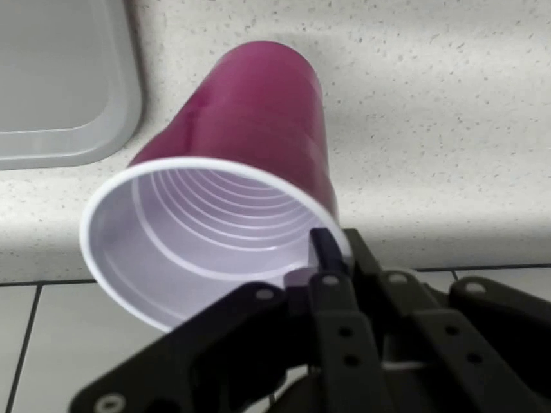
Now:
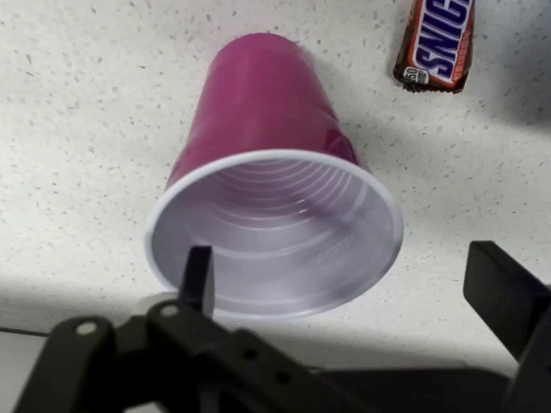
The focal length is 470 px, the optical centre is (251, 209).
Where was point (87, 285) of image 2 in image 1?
hidden
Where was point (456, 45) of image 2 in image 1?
out of view
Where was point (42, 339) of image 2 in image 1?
hidden
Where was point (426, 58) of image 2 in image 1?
out of view
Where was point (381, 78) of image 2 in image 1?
out of view
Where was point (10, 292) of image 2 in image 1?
hidden
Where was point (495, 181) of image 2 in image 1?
out of view
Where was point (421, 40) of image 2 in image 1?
out of view
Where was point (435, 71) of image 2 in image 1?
out of view
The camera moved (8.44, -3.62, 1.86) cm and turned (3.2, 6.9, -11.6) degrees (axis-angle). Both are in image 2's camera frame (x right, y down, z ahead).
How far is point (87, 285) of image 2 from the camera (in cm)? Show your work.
In image 1: hidden, so can't triangulate
Depth ≈ 37.5 cm
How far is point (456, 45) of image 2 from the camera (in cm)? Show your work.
In image 1: out of view, so can't triangulate
Depth ≈ 21.2 cm
